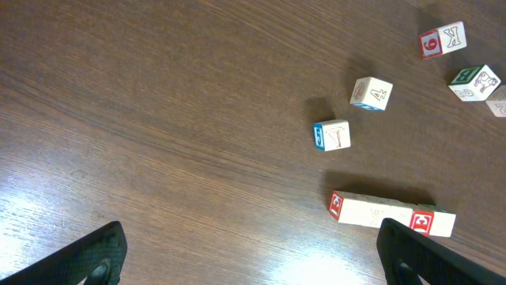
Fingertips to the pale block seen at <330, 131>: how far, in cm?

about 21.0 cm

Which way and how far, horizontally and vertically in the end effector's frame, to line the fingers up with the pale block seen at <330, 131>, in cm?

8.5 cm right; 4.0 cm down

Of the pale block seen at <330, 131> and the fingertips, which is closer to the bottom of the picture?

the fingertips

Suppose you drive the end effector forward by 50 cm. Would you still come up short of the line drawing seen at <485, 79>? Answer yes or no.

no

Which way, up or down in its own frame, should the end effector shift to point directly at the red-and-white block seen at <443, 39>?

up

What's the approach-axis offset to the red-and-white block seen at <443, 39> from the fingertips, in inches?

about 9.3 in

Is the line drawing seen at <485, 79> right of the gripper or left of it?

right

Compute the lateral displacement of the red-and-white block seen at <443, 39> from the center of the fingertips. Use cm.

21.4 cm right

